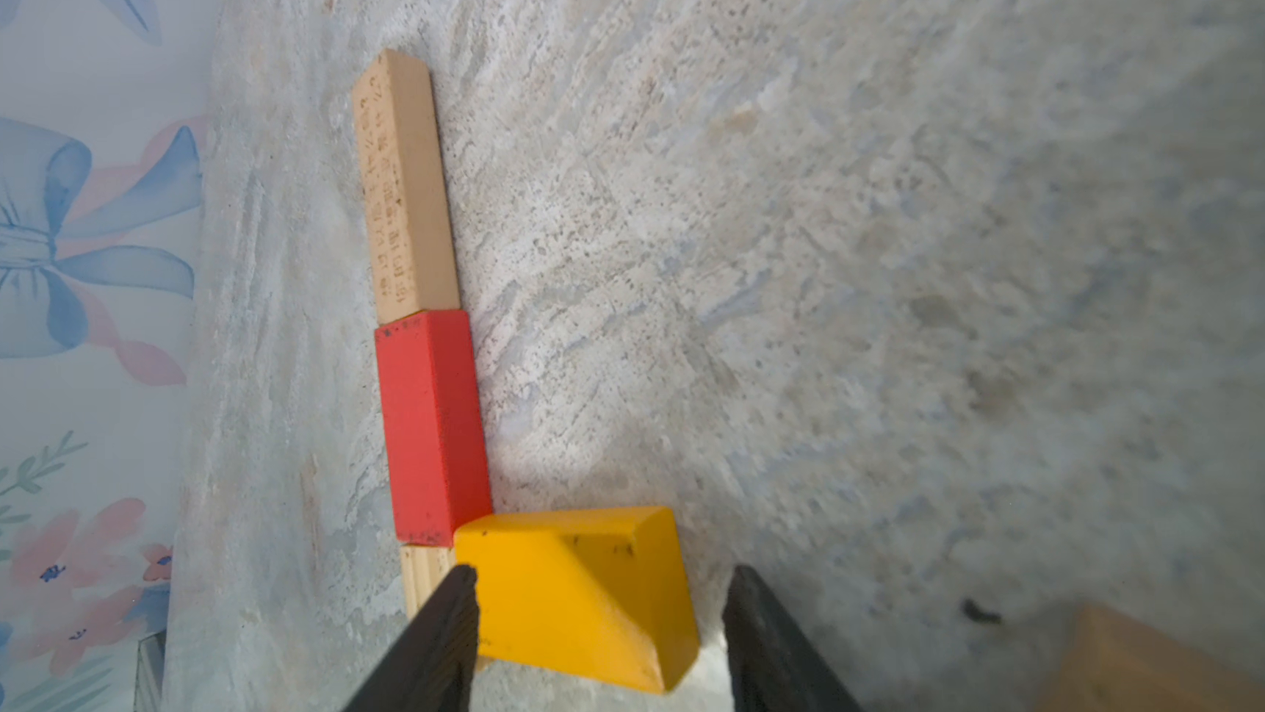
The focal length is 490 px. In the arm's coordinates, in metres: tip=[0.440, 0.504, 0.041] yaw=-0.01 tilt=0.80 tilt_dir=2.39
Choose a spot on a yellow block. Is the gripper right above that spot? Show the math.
Yellow block: pixel (580, 588)
Spot straight below the gripper: (615, 589)
Offset right in the picture ≈ -0.010 m
Offset up in the picture ≈ -0.002 m
Picture right, in the arm's axes = (cos(yaw), sin(yaw)) = (cos(-0.01), sin(-0.01)) = (1.000, -0.010)
Picture up, in the arm's axes = (-sin(yaw), cos(yaw)) = (0.010, 1.000)
Move = offset right × picture right + offset up × picture up = -0.010 × (1.000, -0.010) + (-0.002) × (0.010, 1.000) = (-0.010, -0.002) m
Target = tip + move = (0.440, 0.504) + (-0.010, -0.002) = (0.430, 0.502) m
Distance to move = √((-0.010)² + (-0.002)²) = 0.010 m
Lined up (within 0.02 m)? 0.010 < 0.02, so yes
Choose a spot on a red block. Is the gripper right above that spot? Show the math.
Red block: pixel (432, 428)
Spot straight below the gripper: (615, 589)
Offset right in the picture ≈ -0.061 m
Offset up in the picture ≈ 0.023 m
Picture right, in the arm's axes = (cos(yaw), sin(yaw)) = (cos(-0.01), sin(-0.01)) = (1.000, -0.010)
Picture up, in the arm's axes = (-sin(yaw), cos(yaw)) = (0.010, 1.000)
Move = offset right × picture right + offset up × picture up = -0.061 × (1.000, -0.010) + 0.023 × (0.010, 1.000) = (-0.061, 0.024) m
Target = tip + move = (0.440, 0.504) + (-0.061, 0.024) = (0.379, 0.528) m
Distance to move = √((-0.061)² + 0.024²) = 0.066 m
Lined up (within 0.02 m)? 0.066 ≥ 0.02, so no
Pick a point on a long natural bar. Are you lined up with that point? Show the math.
Long natural bar: pixel (405, 184)
Spot straight below the gripper: (615, 589)
Offset right in the picture ≈ -0.073 m
Offset up in the picture ≈ 0.086 m
Picture right, in the arm's axes = (cos(yaw), sin(yaw)) = (cos(-0.01), sin(-0.01)) = (1.000, -0.010)
Picture up, in the arm's axes = (-sin(yaw), cos(yaw)) = (0.010, 1.000)
Move = offset right × picture right + offset up × picture up = -0.073 × (1.000, -0.010) + 0.086 × (0.010, 1.000) = (-0.072, 0.087) m
Target = tip + move = (0.440, 0.504) + (-0.072, 0.087) = (0.368, 0.591) m
Distance to move = √((-0.072)² + 0.087²) = 0.113 m
Lined up (within 0.02 m)? 0.113 ≥ 0.02, so no
